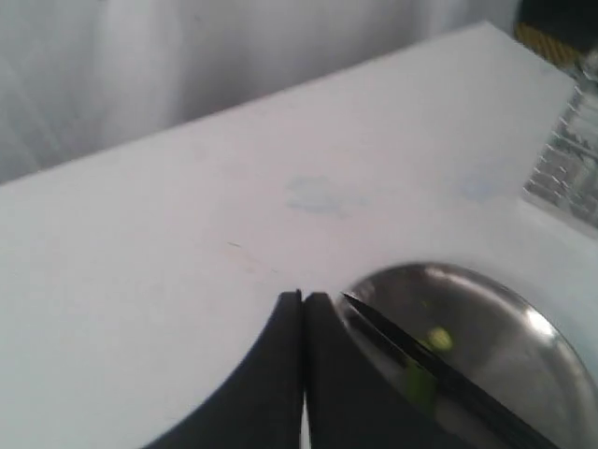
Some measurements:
Prompt: Which is the more faraway one, point (168, 337) or point (326, 365)? Answer in a sentence.
Response: Given point (168, 337) and point (326, 365), the farther one from the lens is point (168, 337).

Prompt: Which is the more faraway one, point (486, 329) or point (240, 431)? Answer in a sentence.
Response: Given point (486, 329) and point (240, 431), the farther one from the lens is point (486, 329).

Prompt: Which is the more faraway one, point (42, 80) or point (71, 307)? Answer in a sentence.
Response: Given point (42, 80) and point (71, 307), the farther one from the lens is point (42, 80).

Prompt: the depth at point (61, 434)? Answer in a sentence.
Response: From the viewpoint of this photo, point (61, 434) is 16 inches away.

Prompt: Work out how far point (240, 431) is from point (486, 329). Answer in a sentence.
Response: Point (240, 431) and point (486, 329) sit about 18 inches from each other.

Prompt: Please give distance of point (42, 80) from point (168, 337). Answer in a sentence.
Response: The straight-line distance between point (42, 80) and point (168, 337) is 14 inches.

